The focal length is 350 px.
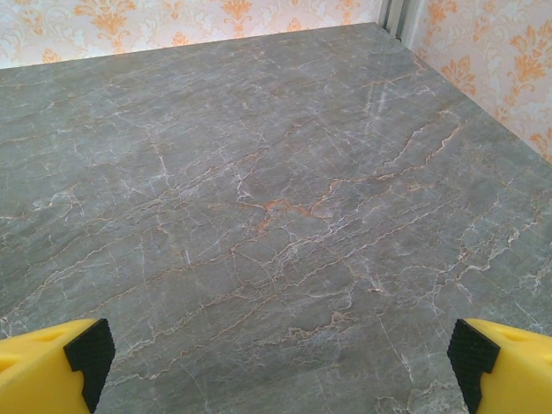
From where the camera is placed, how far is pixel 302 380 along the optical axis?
153 mm

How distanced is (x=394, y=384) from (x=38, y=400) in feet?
0.445

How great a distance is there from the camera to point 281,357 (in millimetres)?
160

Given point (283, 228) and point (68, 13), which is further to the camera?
point (68, 13)

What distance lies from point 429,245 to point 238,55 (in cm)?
28.0

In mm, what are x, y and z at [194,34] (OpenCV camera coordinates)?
(-95, -201, 400)

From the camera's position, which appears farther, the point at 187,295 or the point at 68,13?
the point at 68,13

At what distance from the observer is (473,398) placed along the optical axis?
8.4 cm

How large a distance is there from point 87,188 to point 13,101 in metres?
0.154

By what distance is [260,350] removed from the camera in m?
0.162

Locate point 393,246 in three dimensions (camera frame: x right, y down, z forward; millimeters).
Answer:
(69, 23, 200)

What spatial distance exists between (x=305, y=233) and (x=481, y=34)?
0.306 m

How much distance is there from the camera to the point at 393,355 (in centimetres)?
15.9

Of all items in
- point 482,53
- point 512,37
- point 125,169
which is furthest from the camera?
point 482,53

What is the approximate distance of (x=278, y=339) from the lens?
0.165m

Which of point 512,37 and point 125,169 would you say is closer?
point 125,169

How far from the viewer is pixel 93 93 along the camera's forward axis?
317 millimetres

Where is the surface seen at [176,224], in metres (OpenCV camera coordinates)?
(-0.061, 0.011, 0.213)

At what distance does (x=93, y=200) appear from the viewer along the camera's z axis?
22.7 centimetres

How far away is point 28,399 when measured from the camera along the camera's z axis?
66 mm

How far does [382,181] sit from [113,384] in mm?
194

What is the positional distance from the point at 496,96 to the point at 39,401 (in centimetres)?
41.4

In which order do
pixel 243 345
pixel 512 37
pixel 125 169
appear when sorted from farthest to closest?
pixel 512 37 → pixel 125 169 → pixel 243 345
